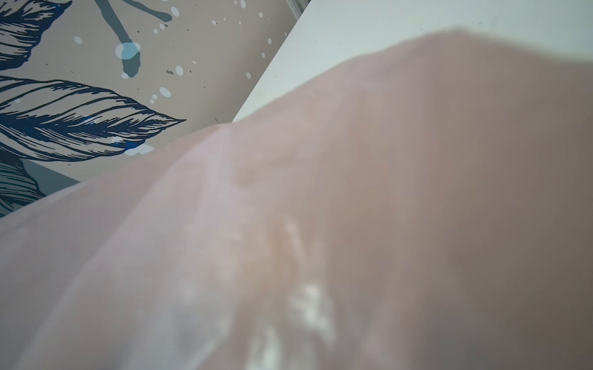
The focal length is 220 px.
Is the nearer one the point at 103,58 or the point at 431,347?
the point at 431,347

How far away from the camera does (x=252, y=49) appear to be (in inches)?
16.37

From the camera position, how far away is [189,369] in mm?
140

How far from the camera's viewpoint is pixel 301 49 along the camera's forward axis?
0.324 meters

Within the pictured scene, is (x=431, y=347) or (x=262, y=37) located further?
(x=262, y=37)

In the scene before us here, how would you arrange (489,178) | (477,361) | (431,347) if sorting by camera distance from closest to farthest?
(477,361), (431,347), (489,178)

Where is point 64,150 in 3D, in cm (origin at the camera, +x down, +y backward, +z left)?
(-4.1, -28.8, 28.8)

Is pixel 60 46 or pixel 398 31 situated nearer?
pixel 398 31

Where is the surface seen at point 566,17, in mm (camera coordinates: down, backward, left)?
(-98, -133, -169)

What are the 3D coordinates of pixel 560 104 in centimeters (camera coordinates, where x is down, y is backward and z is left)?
(-4.0, -11.5, -14.3)

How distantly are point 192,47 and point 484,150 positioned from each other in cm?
39.7

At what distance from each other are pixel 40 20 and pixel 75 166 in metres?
0.154

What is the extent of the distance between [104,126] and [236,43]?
9.32 inches

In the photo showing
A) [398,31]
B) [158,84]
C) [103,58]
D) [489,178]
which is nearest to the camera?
[489,178]

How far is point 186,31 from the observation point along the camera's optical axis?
1.124 ft

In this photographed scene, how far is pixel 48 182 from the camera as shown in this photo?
286 mm

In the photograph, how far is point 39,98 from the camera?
0.266 meters

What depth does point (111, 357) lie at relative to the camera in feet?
0.561

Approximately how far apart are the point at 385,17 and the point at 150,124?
34.2 cm

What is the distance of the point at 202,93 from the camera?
1.240 ft

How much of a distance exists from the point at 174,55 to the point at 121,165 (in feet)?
0.556

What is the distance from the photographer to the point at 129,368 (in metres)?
0.063

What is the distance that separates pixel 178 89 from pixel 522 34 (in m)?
0.398
